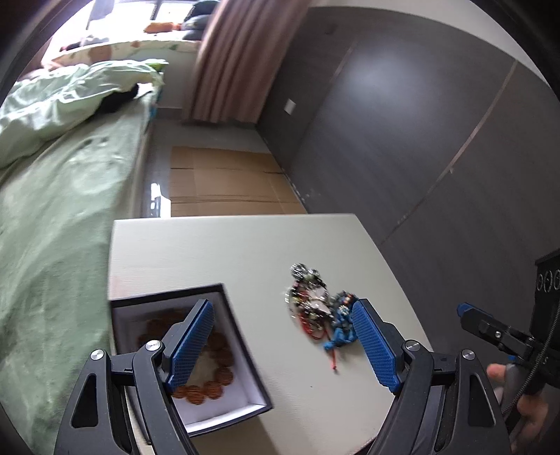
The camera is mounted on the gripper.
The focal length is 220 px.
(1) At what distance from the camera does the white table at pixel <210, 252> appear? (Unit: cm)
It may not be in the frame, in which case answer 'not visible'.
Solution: Roughly 25.8cm.
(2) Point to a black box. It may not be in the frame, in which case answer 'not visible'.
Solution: <245, 350>
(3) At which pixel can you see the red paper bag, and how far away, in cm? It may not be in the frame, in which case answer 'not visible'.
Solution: not visible
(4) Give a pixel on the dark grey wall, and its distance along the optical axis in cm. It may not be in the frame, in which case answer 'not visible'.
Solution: <438, 140>, 50.1cm
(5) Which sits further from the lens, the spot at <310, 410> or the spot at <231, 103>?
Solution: I think the spot at <231, 103>.
